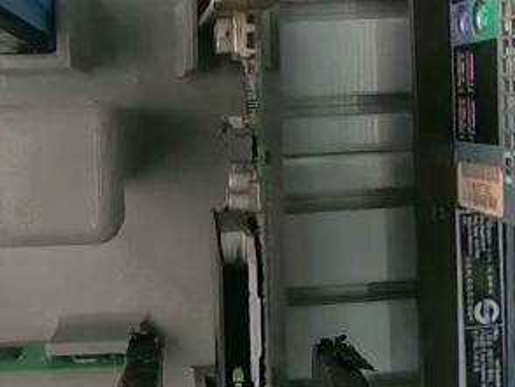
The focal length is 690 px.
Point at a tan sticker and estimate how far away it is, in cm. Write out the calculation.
Pixel: (480, 182)
Opposite edges: (480, 165), (480, 211)
Apparent size = 211 - 165 = 46 px
True size ≈ 1.7 cm
Depth = focal length · true size / apparent size = 690 · 1.7 / 46 = 25.5 cm
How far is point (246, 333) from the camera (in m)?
0.208
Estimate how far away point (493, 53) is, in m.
0.236
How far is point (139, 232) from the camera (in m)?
0.283
